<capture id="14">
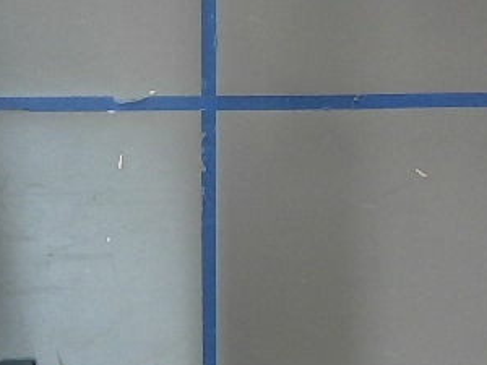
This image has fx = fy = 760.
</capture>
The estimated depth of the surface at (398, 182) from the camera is 521mm.
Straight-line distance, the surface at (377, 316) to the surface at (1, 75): 302mm.
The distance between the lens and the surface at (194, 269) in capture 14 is 516mm.
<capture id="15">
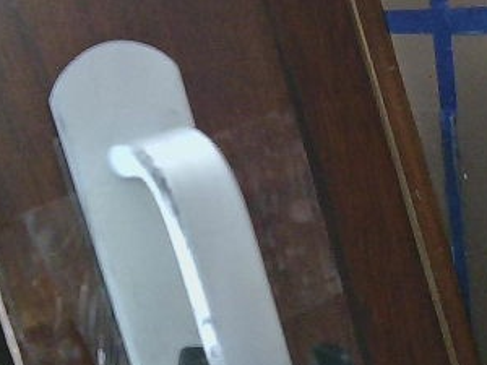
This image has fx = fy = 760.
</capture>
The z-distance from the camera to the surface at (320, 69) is 307mm.
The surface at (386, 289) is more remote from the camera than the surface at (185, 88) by 139mm.
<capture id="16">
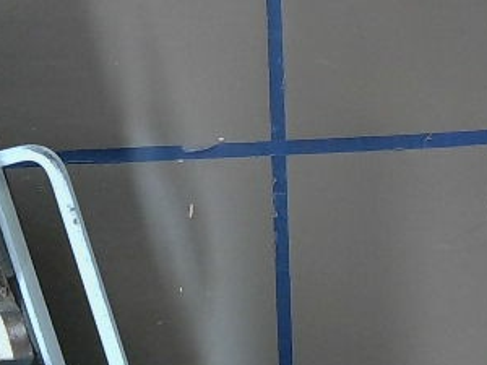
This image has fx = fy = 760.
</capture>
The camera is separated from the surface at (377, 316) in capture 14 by 532mm.
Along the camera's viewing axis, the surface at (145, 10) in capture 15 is 172mm out.
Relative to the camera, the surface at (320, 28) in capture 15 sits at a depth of 307mm.
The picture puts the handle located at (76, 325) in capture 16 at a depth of 501mm.
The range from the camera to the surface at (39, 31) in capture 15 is 164mm.
